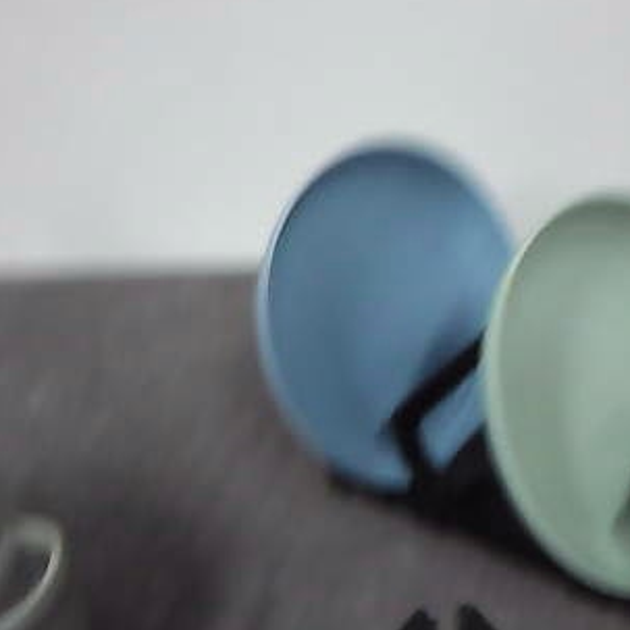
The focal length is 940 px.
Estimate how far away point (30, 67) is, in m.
0.808
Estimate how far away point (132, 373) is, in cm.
74.8
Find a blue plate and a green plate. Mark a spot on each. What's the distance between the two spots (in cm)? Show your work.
Blue plate: pixel (389, 252), depth ≈ 55.5 cm
Green plate: pixel (620, 354), depth ≈ 48.9 cm
Offset in the image plane ≈ 14.0 cm
Depth offset = 55.5 - 48.9 = 6.6 cm
Distance = sqrt(offset in the image plane^2 + depth offset^2) = sqrt(14.0^2 + 6.6^2) = 15.5 cm
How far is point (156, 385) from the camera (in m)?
0.729
